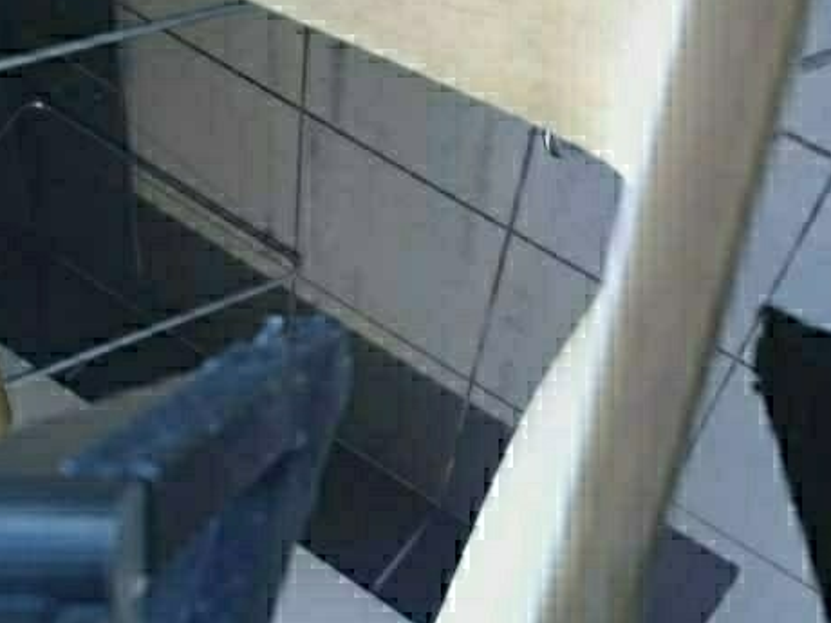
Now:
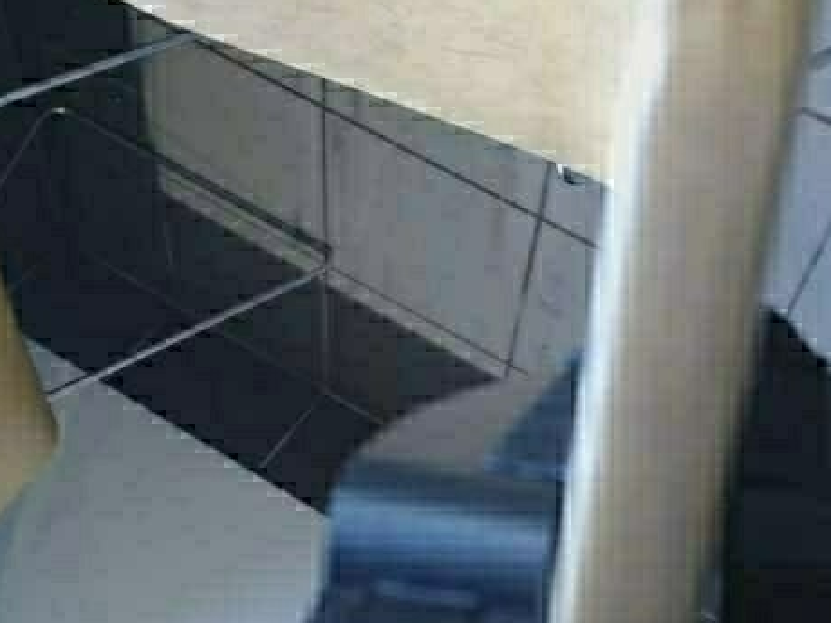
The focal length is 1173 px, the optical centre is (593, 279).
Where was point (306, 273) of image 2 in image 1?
[273, 280]
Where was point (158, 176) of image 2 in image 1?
[130, 175]
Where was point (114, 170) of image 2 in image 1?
[87, 169]
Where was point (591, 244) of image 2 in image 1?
[563, 260]
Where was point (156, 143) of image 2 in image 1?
[131, 142]
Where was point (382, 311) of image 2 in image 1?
[352, 325]
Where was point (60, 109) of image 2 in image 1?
[38, 104]
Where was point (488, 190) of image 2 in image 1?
[461, 200]
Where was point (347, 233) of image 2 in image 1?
[318, 241]
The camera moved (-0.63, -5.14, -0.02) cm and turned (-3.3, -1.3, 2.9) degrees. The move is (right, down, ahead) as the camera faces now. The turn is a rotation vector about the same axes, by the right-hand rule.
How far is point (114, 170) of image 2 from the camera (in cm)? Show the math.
Match in image 1: (87, 169)
Lens distortion: small
With the camera's turn undone = (87, 169) rotated by (3.3, 1.3, -2.9) degrees = (109, 127)
Shift in y = 127 − 170 = -43 px
Pixels from centre = 127 − 279 = -152 px
Depth = (focal length × move down − pixels from centre × move ahead) ÷ shift = (1173 × (-5.14) − (-152) × (-0.02)) ÷ (-43) = (-6029.22 − 3.04) ÷ (-43) = -6032.26 ÷ (-43) = 140.3 cm
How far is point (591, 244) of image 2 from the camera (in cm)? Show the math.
Match in image 1: (563, 260)
Lens distortion: small
With the camera's turn undone = (563, 260) rotated by (3.3, 1.3, -2.9) degrees = (587, 193)
Shift in y = 193 − 244 = -51 px
Pixels from centre = 193 − 279 = -86 px
Depth = (focal length × move down − pixels from centre × move ahead) ÷ shift = (1173 × (-5.14) − (-86) × (-0.02)) ÷ (-51) = (-6029.22 − 1.72) ÷ (-51) = -6030.94 ÷ (-51) = 118.3 cm
